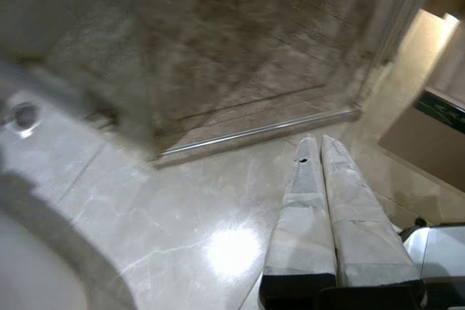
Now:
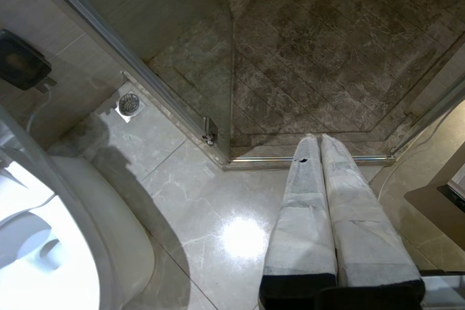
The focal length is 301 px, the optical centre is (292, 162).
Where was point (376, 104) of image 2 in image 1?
[325, 53]
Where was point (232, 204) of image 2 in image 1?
[174, 207]
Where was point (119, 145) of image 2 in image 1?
[19, 168]
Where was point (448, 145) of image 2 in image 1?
[419, 81]
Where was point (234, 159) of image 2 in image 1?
[166, 151]
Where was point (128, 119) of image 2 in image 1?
[25, 133]
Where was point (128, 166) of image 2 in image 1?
[35, 190]
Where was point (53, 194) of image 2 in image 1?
out of view
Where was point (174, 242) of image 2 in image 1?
[109, 272]
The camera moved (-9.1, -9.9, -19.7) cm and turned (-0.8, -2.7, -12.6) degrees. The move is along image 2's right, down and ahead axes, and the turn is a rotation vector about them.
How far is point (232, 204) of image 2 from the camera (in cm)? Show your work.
In image 1: (174, 207)
Lens distortion: small
Without the rotation = (174, 207) rotated by (0.8, 2.7, 12.6) degrees = (184, 177)
Disparity in x = 184 - 232 = -48 px
Pixels from centre = 184 - 292 = -108 px
Depth = (focal length × move right - pixels from centre × move ahead) / disparity = (301 × (-9.1) - (-108) × (-19.7)) / (-48) = (-2739.1 - 2127.6) / (-48) = -4866.7 / (-48) = 101.4 cm
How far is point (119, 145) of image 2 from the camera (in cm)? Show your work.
In image 1: (19, 168)
Lens distortion: small
Without the rotation = (19, 168) rotated by (0.8, 2.7, 12.6) degrees = (49, 108)
Disparity in x = 49 - 119 = -70 px
Pixels from centre = 49 - 292 = -243 px
Depth = (focal length × move right - pixels from centre × move ahead) / disparity = (301 × (-9.1) - (-243) × (-19.7)) / (-70) = (-2739.1 - 4787.1) / (-70) = -7526.2 / (-70) = 107.5 cm
